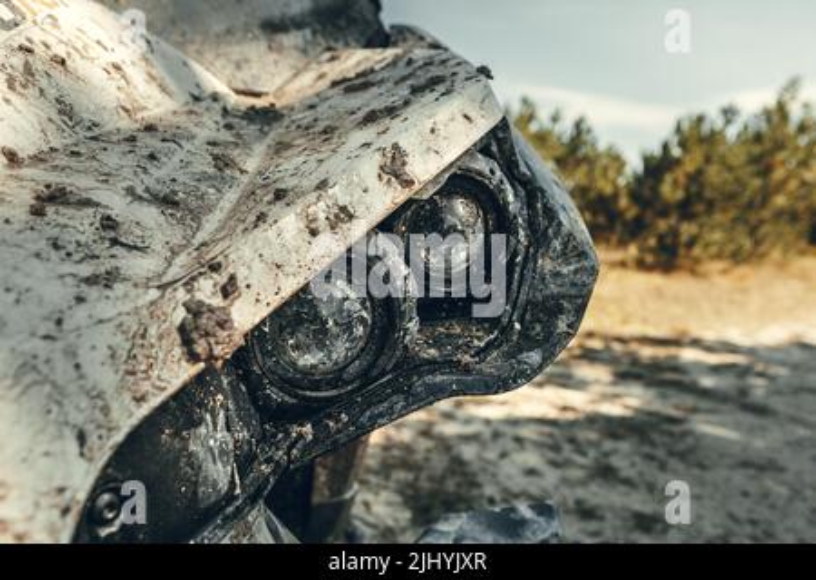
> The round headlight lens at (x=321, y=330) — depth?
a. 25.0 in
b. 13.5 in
a
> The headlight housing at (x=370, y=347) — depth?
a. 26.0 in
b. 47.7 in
a
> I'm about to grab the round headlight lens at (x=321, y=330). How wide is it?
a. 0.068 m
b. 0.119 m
a
